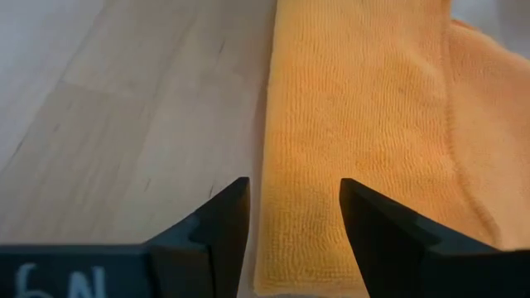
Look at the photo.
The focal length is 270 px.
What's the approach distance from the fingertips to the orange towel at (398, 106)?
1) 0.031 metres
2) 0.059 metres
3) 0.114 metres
2
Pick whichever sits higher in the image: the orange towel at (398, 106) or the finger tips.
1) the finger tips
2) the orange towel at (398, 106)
2
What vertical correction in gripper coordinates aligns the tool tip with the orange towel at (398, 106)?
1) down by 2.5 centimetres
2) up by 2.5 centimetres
2
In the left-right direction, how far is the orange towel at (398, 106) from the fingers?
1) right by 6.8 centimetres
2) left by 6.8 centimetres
1
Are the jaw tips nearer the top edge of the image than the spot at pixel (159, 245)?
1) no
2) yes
2
